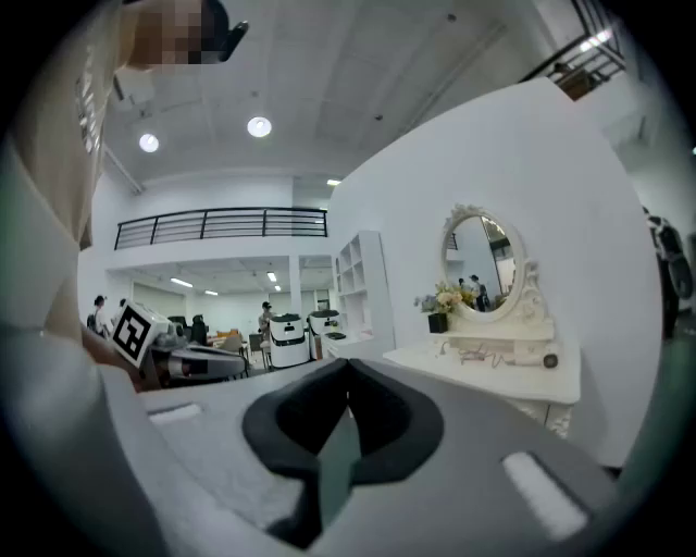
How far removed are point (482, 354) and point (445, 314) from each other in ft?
1.238

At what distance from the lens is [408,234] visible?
4.678ft

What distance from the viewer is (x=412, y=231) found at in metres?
1.370

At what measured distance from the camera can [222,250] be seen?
318.7 cm

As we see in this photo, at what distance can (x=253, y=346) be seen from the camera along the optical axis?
4196 mm

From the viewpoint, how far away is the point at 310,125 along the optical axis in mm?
3232

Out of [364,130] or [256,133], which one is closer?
[256,133]

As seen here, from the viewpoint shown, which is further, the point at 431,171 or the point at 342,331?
the point at 342,331

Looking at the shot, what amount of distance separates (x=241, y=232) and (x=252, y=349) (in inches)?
128.95

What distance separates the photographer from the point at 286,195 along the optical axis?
418.5 centimetres

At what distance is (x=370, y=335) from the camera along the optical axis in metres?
1.703

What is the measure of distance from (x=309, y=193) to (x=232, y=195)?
2.220 m

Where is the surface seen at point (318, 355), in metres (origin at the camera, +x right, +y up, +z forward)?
(-0.493, -1.250, 2.421)

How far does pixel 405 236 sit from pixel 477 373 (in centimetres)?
122.8

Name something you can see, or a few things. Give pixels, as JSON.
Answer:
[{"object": "hair dryer", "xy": [550, 360]}]

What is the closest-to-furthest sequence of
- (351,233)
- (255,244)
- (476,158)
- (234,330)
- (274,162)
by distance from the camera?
(476,158), (351,233), (255,244), (274,162), (234,330)

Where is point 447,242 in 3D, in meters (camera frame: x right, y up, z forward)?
(0.685, 0.237, 1.036)

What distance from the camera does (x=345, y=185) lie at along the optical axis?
2968 millimetres
